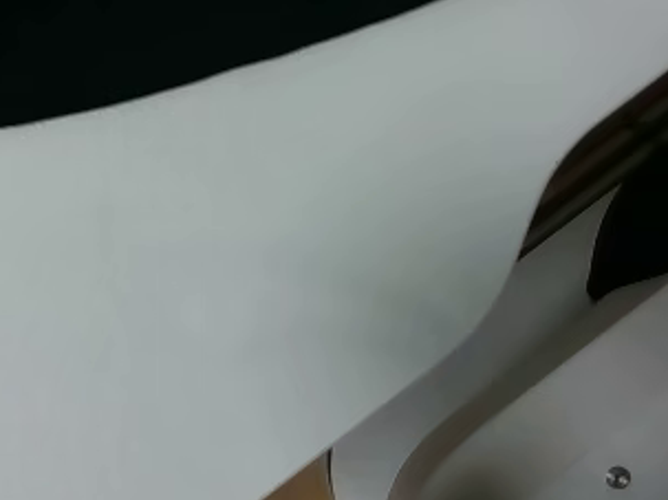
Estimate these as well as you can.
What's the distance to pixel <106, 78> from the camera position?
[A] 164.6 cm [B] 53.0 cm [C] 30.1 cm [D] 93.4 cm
C

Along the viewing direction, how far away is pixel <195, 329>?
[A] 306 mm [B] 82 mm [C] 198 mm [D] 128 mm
A

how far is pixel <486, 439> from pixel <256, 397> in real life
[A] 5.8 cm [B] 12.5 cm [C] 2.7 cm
B

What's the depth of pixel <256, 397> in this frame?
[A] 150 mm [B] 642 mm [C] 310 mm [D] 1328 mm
C

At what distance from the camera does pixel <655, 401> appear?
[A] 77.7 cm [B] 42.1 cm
B

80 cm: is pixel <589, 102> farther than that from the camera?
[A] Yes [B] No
B

